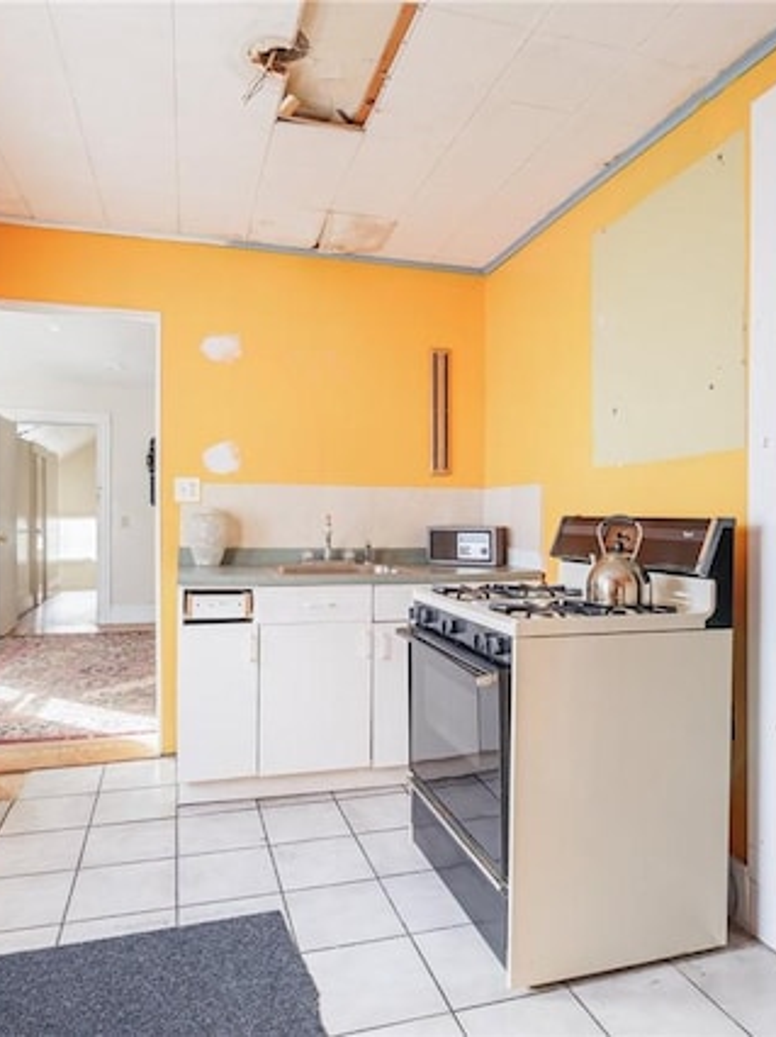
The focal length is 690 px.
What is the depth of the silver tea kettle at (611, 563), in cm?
188.7
